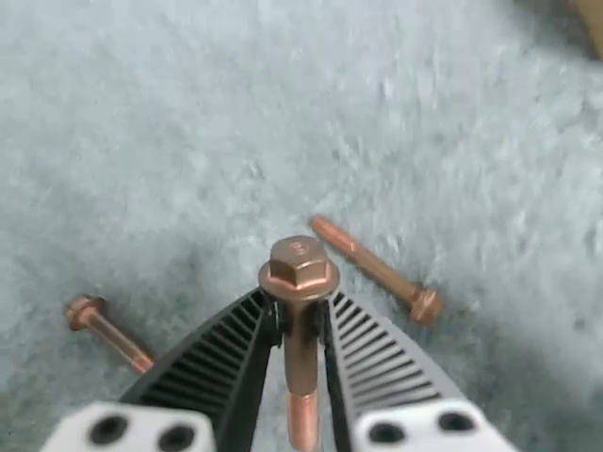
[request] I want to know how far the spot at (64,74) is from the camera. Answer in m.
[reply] 0.265 meters
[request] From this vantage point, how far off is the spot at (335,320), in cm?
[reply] 10.0 centimeters
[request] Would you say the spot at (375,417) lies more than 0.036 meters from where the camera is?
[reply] yep
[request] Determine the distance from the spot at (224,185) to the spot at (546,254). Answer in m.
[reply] 0.164 meters
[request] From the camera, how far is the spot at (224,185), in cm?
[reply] 23.3 centimeters
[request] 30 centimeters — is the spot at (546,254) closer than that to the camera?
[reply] yep
